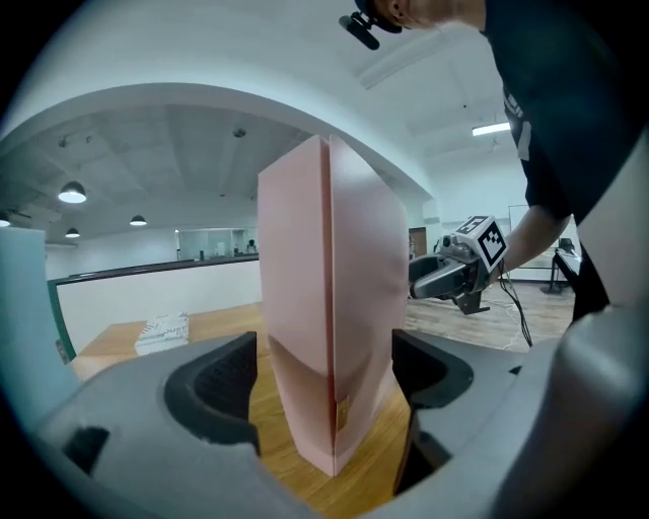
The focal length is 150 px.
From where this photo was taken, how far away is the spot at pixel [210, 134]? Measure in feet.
7.4 feet
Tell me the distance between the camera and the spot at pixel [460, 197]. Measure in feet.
9.1 feet
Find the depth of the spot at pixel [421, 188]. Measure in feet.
8.9 feet
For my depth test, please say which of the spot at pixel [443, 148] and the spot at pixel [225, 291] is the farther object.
The spot at pixel [443, 148]
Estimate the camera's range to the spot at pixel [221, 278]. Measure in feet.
2.2 feet
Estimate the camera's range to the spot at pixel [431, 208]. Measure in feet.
11.1 feet
